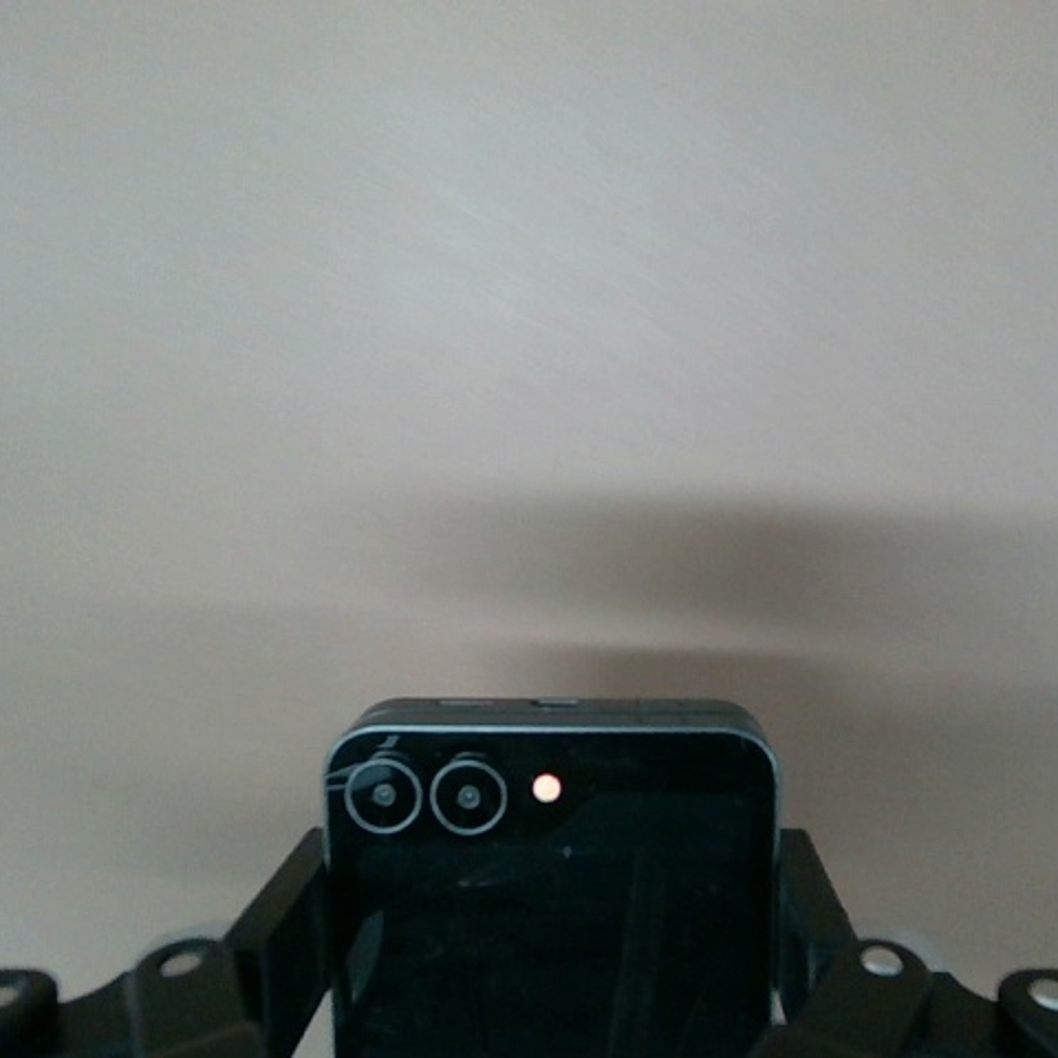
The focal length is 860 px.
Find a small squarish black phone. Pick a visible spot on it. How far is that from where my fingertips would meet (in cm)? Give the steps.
Where the fingertips would meet: at (557, 861), depth ≈ 16.4 cm
Small squarish black phone: at (552, 865), depth ≈ 12.9 cm
Ahead = object depth − fingertip depth = 12.9 − 16.4 = -3.5 cm
Right of the fingertips ≈ 0.1 cm
Down from the fingertips ≈ -1.3 cm
Total distance = √(ahead² + right² + down²) = √((-3.5)² + 0.1² + (-1.3)²) = 3.7 cm
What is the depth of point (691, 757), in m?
0.13
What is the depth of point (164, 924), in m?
0.28
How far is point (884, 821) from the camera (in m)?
0.26
